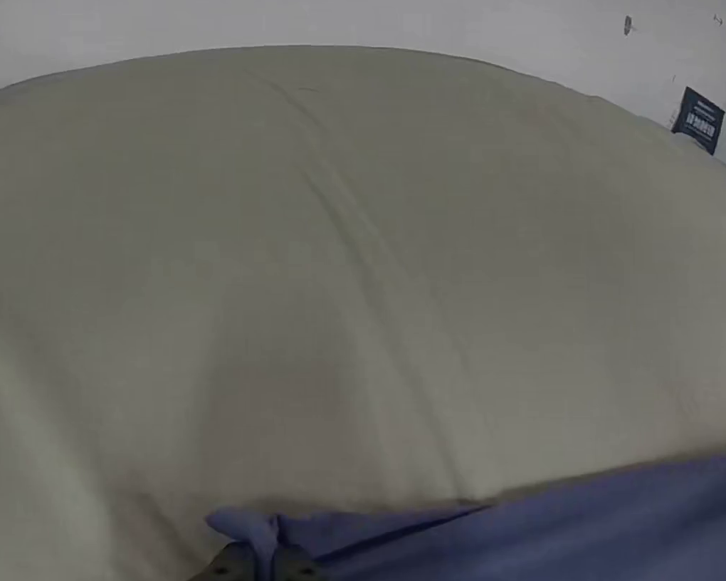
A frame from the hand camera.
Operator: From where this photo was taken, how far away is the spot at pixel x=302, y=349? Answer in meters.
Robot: Roughly 0.139 meters.
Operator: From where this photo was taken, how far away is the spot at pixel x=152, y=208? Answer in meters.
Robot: Roughly 0.195 meters.
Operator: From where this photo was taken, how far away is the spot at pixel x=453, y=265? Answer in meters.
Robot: Roughly 0.185 meters.
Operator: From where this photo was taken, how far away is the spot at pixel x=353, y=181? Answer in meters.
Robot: Roughly 0.230 meters.
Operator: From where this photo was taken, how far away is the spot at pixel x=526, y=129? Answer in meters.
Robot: Roughly 0.374 meters.
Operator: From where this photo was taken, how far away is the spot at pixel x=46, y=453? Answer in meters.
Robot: Roughly 0.094 meters.
